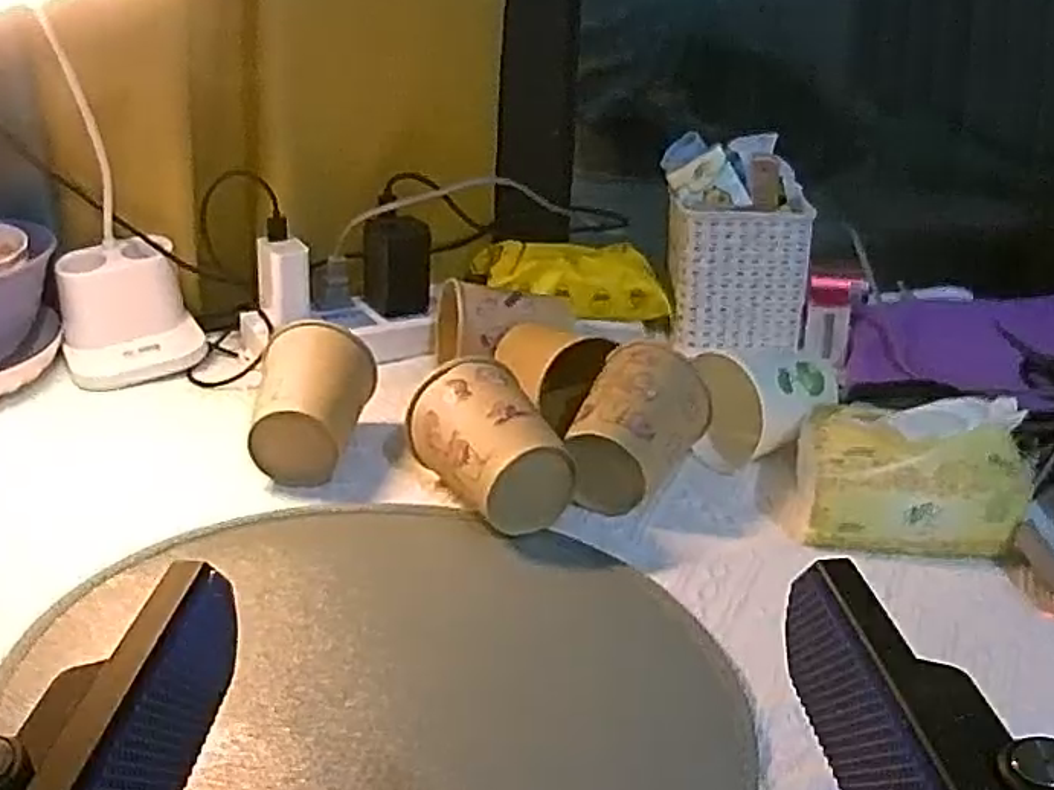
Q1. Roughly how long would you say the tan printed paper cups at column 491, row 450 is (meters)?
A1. 0.100 m

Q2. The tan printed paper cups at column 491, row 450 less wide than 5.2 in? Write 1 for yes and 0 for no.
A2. 1

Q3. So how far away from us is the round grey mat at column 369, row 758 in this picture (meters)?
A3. 0.328 m

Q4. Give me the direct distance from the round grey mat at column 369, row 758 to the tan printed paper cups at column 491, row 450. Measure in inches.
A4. 6.9 in

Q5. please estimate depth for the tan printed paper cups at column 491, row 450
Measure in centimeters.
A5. 46.2 cm

